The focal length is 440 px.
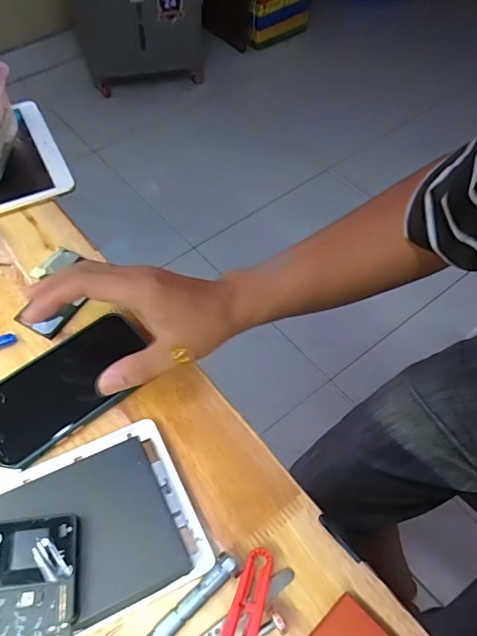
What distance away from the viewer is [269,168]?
1.870m

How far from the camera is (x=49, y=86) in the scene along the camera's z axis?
5.201ft

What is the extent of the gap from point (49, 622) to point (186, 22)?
171.2 cm

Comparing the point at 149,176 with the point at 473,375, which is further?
the point at 149,176

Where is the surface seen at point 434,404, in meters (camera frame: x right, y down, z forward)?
(0.229, 0.108, 0.522)

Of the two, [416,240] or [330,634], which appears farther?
[416,240]

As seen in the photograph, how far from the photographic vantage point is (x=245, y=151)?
71.60 inches

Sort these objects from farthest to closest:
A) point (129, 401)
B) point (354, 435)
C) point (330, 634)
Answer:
1. point (354, 435)
2. point (129, 401)
3. point (330, 634)

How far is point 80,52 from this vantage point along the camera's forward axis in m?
1.559

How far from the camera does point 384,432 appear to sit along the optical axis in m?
0.545

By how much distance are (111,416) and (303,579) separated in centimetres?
18.7

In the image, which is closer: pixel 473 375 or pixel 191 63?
pixel 473 375

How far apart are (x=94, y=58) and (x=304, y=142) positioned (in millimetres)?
828

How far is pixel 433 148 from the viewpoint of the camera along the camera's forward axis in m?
1.961

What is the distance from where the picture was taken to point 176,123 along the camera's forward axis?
5.555 ft

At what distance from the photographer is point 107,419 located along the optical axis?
1.120ft

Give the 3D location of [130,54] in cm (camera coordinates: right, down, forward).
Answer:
(-35.6, -82.1, 156.0)

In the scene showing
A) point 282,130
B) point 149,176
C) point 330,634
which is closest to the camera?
point 330,634

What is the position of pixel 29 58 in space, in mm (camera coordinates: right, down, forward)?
(-676, -806, 1534)

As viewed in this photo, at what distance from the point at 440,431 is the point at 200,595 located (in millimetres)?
367

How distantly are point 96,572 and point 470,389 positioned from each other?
430 mm

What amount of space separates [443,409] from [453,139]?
173.0cm

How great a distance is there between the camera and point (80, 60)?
5.174 ft
